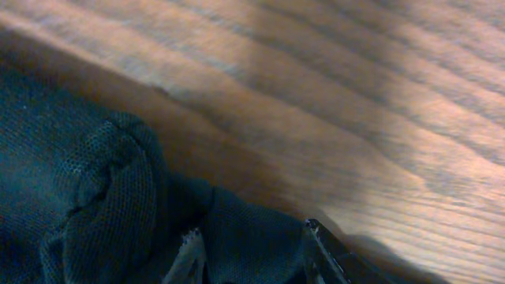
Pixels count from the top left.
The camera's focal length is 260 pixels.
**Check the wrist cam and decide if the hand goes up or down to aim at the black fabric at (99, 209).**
Up, as the camera sees it.

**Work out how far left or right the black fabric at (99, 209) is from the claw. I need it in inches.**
Around 1.8 inches left.

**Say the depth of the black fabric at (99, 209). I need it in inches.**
I'd estimate 3.0 inches.

